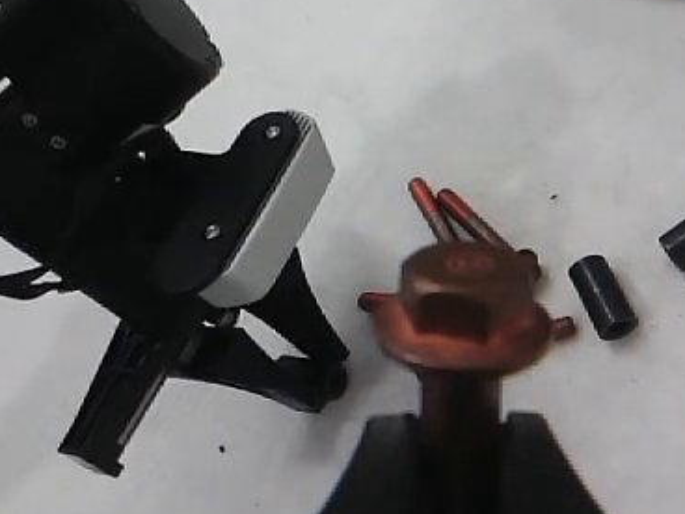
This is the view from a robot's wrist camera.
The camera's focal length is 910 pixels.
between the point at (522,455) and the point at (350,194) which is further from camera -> the point at (350,194)
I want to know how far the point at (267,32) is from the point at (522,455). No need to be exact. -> 21 inches
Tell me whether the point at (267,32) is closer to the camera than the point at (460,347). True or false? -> false
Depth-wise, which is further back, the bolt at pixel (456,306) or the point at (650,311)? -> the point at (650,311)
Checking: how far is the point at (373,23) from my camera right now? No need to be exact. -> 21 inches
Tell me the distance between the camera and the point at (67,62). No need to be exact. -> 11 inches
